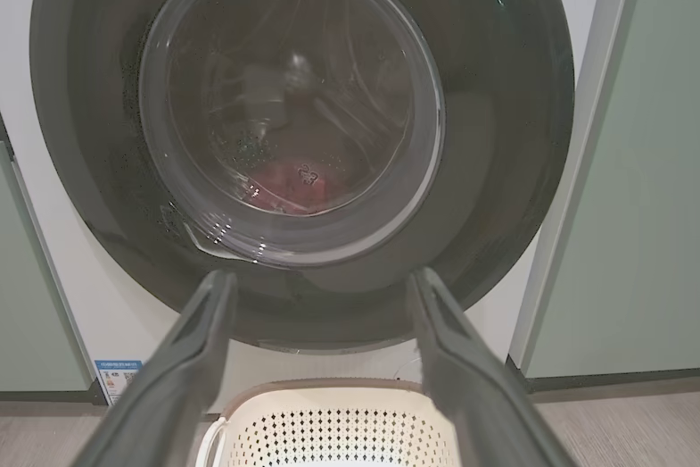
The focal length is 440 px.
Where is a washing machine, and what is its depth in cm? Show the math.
Pixel: (283, 83)
Opposite edges: (14, 159), (567, 159)
Span in the image = 567 − 14 = 553 px
Actual span ≈ 53.9 cm
Depth = focal length × actual span ÷ span in the image = 440 × 53.9 ÷ 553 = 42.9 cm
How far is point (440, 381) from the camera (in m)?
0.084
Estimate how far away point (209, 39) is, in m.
0.428
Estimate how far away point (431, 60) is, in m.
0.398
